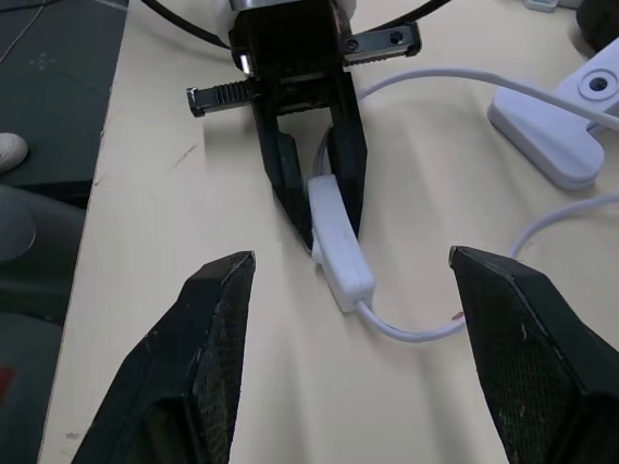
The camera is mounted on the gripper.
the surface at (88, 217) distance from viewpoint: 8.2 inches
distance from camera to the surface at (210, 328): 2.7 inches
range the surface at (210, 328) to the surface at (88, 217): 6.7 inches
straight-line distance the surface at (161, 377) to the surface at (83, 262): 6.3 inches
nearer the camera, the surface at (0, 241) or the surface at (300, 286): The surface at (300, 286)
